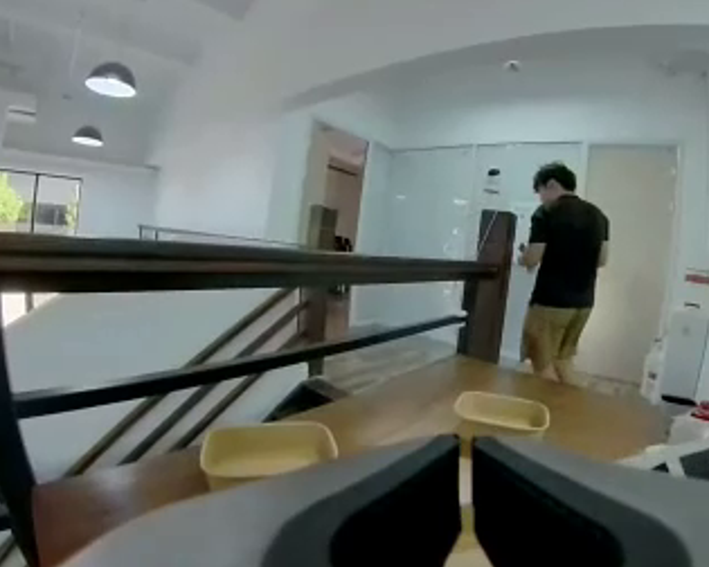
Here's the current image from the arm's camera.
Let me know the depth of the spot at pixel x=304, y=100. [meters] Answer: 2.598 m
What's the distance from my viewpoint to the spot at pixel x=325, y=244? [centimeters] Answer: 239.3 cm
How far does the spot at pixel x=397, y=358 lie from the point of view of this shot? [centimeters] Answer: 322.0 cm
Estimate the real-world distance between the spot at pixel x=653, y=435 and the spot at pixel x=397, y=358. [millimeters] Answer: 2800 mm
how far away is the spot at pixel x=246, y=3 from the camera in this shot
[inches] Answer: 123.6 in
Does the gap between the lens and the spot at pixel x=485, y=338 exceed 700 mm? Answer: Yes
